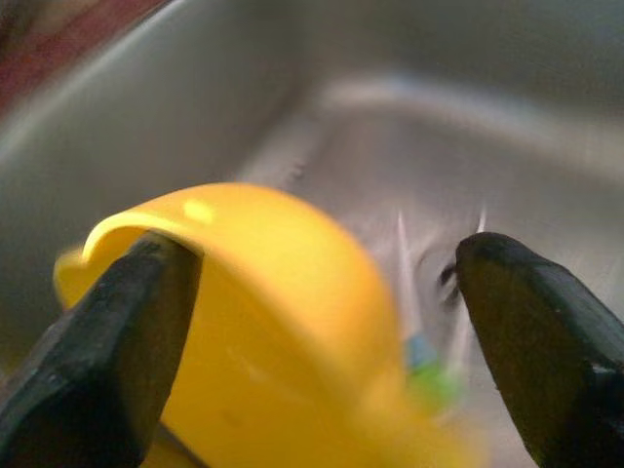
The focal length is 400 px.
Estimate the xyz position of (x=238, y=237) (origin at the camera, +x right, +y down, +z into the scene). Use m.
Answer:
(-0.016, 0.002, 0.088)

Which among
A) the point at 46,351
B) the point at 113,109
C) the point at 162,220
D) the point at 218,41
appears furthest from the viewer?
the point at 218,41

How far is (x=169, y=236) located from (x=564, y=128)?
0.294 m

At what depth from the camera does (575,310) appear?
63 mm

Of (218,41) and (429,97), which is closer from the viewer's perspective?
(218,41)

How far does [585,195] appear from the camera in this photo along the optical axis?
0.936ft

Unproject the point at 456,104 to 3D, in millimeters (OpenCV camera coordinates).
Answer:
(119, -99, 314)

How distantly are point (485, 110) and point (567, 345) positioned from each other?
283 millimetres

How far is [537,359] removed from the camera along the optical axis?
0.221ft

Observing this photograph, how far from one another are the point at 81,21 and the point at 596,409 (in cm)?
22.4

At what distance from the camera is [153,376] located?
0.068 m

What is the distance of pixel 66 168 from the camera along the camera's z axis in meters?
0.196

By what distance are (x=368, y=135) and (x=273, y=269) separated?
27.1 centimetres

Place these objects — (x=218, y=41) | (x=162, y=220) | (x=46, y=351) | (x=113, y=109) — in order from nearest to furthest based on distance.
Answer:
(x=46, y=351), (x=162, y=220), (x=113, y=109), (x=218, y=41)

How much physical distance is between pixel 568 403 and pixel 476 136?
0.952 feet

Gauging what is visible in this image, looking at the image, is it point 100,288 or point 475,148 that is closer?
point 100,288

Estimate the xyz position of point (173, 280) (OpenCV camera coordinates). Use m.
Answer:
(-0.026, 0.010, 0.076)

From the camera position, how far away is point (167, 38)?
21.1 cm

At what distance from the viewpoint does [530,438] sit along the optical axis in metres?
0.070

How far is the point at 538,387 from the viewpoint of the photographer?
67mm

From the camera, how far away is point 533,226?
286 mm

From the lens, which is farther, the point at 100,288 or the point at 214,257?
the point at 214,257
